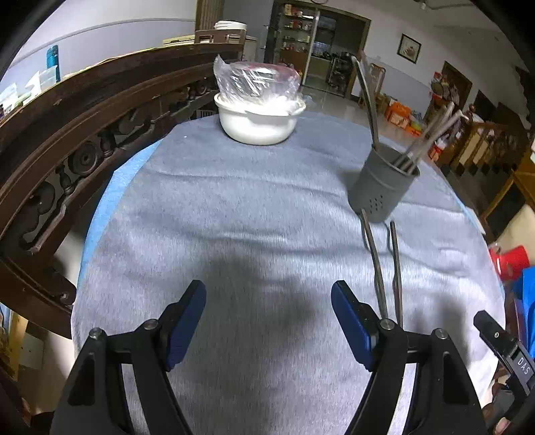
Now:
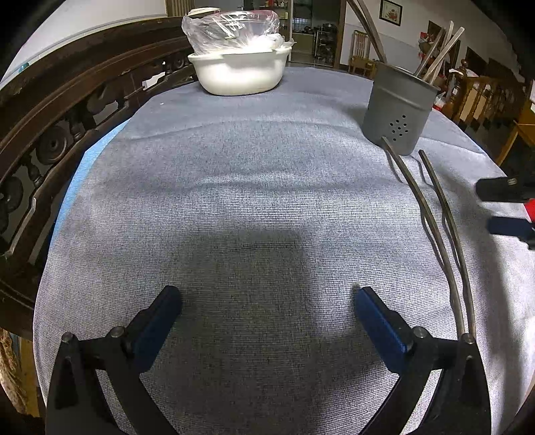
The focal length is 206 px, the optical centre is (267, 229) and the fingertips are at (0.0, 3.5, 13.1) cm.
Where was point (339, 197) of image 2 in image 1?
[315, 261]
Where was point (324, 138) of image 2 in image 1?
[316, 206]
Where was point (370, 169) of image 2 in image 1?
[345, 237]
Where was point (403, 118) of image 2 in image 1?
[380, 197]
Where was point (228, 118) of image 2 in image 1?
[243, 173]
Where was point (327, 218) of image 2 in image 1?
[304, 275]
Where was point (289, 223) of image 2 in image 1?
[279, 276]
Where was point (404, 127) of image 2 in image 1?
[380, 204]
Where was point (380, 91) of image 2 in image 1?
[366, 171]
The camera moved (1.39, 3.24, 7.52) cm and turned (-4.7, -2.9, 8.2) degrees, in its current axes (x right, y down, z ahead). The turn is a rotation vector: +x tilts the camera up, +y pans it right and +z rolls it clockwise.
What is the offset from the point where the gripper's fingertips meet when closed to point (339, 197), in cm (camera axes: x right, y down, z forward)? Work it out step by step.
Same point in image 1: (315, 261)
Lens distortion: too large to triangulate
Depth by eye ≈ 15.0 cm
Right of the camera ≈ 5.6 cm
Down from the camera ≈ -2.5 cm
Offset = (right, down, depth) − fingertips = (5.6, -2.5, 15.0) − (0.0, 3.5, 13.1) = (5.6, -6.0, 1.9) cm
Between the fingers? no
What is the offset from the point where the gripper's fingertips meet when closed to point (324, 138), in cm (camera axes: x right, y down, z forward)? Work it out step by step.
Same point in image 1: (316, 206)
Lens distortion: too large to triangulate
Depth by eye ≈ 20.0 cm
Right of the camera ≈ 6.2 cm
Down from the camera ≈ -9.8 cm
Offset = (right, down, depth) − fingertips = (6.2, -9.8, 20.0) − (0.0, 3.5, 13.1) = (6.2, -13.3, 6.9) cm
Between the fingers? no
